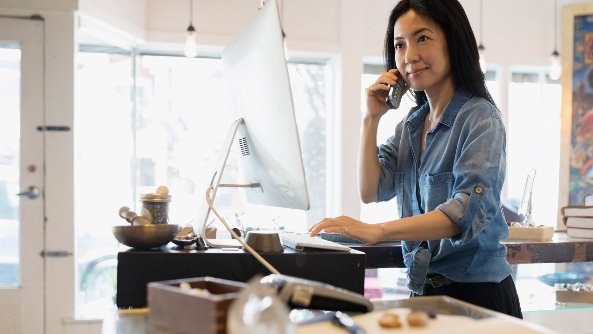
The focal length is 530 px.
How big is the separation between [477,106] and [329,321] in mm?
758

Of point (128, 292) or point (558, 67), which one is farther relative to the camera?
point (558, 67)

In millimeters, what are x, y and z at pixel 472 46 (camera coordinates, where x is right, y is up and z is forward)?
(442, 302, 1323)

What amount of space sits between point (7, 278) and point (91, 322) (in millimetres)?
598

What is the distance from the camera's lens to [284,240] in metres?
1.20

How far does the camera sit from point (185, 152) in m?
4.65

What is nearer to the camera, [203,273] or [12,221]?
[203,273]

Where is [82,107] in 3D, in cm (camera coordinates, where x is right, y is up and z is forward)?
(-153, 42, 375)

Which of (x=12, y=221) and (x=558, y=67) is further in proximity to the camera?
(x=558, y=67)

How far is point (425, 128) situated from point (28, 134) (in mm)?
2834

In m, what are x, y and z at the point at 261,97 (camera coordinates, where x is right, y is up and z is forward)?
(-0.08, 0.15, 1.12)

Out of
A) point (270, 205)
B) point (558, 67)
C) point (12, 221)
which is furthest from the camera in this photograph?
point (558, 67)

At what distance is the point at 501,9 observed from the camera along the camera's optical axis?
16.4 ft

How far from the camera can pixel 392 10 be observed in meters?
1.45

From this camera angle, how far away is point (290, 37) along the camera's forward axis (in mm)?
4590

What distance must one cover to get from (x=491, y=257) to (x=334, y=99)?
357 centimetres

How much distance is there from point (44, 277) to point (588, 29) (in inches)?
201

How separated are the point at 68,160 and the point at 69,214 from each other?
0.35 metres

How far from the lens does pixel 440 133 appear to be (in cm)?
134

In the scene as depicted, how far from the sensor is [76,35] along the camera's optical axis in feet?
11.3

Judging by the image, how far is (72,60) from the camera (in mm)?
3418

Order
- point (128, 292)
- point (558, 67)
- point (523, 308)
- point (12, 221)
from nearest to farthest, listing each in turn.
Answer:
1. point (128, 292)
2. point (523, 308)
3. point (12, 221)
4. point (558, 67)

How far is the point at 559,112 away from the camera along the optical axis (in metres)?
5.15
